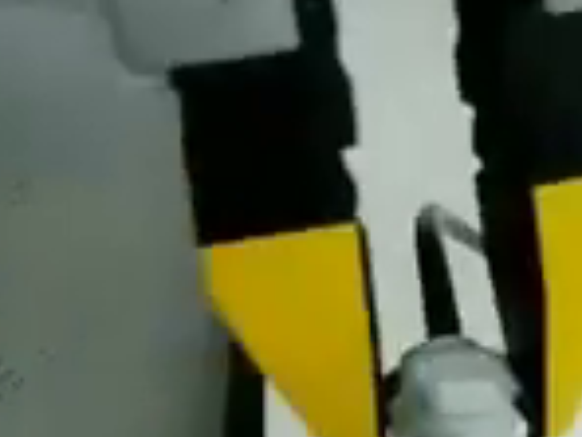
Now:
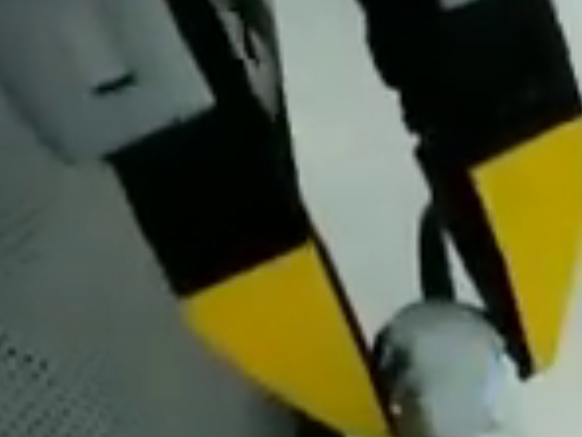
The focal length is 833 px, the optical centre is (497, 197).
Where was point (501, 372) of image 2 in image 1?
moved
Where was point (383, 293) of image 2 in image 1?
hidden
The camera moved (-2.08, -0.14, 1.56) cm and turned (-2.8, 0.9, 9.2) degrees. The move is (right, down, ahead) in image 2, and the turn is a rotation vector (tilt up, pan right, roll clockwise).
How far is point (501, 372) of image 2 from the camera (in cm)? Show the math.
In image 1: it moved, so can't triangulate
Depth ≈ 12.3 cm
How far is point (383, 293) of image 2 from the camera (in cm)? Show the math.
In image 1: hidden, so can't triangulate
Depth ≈ 30.6 cm
